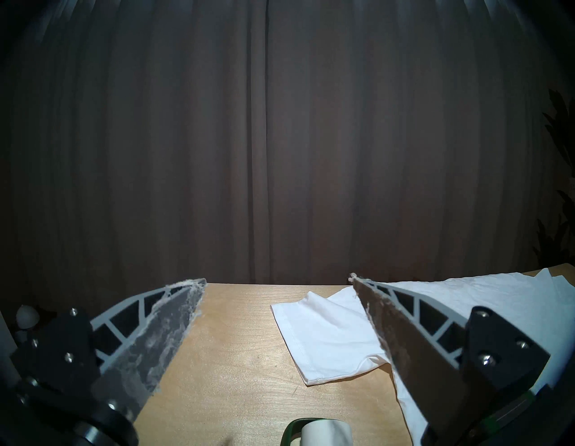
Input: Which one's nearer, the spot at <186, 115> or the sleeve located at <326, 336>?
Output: The sleeve located at <326, 336>
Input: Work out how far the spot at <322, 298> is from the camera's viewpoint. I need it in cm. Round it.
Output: About 39 cm
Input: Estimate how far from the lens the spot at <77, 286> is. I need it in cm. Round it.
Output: About 105 cm
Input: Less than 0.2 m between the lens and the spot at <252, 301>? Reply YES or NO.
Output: NO
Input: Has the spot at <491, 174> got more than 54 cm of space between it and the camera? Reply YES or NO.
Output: YES
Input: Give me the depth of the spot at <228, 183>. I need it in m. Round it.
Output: About 0.96 m
